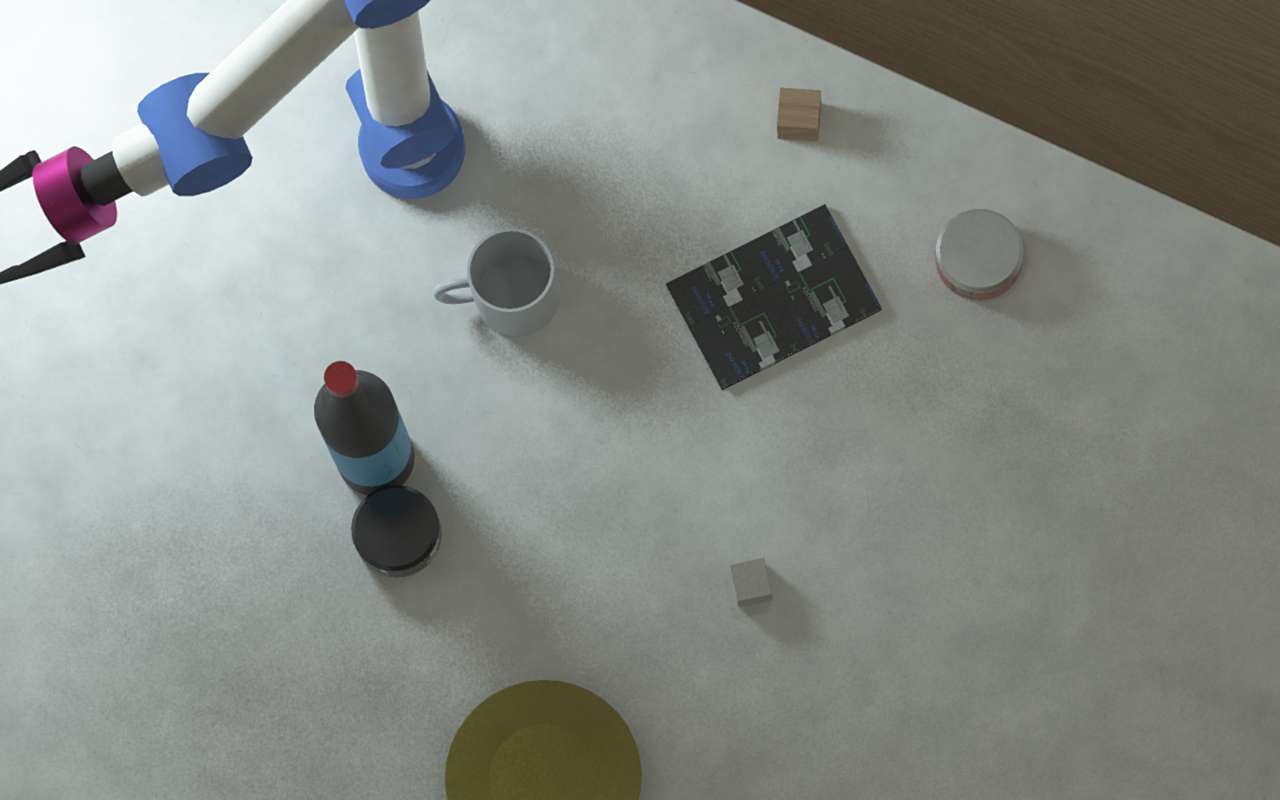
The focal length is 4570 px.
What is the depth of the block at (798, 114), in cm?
447.9
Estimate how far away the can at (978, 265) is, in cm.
451.9
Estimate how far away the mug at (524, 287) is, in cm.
443.3
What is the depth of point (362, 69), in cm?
425.1
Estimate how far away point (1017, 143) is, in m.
4.48
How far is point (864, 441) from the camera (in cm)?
441.4
